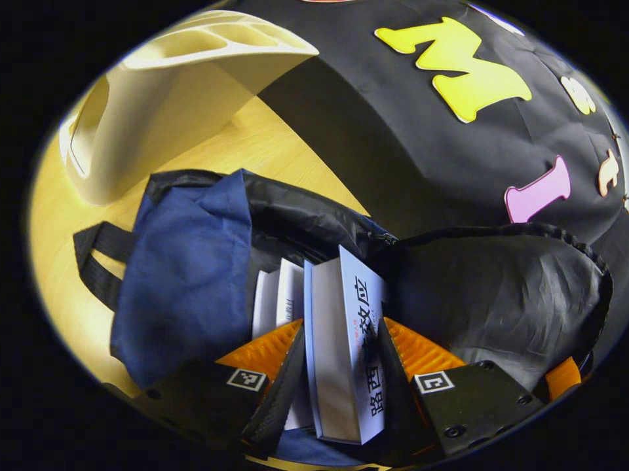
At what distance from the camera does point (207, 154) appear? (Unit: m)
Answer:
0.223 m.
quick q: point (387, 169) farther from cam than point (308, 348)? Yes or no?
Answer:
yes
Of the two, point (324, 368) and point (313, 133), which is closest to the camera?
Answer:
Going with point (324, 368).
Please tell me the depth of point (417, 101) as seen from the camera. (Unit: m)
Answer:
Maybe 0.308 m.
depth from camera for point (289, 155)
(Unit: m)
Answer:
It's 0.369 m away.
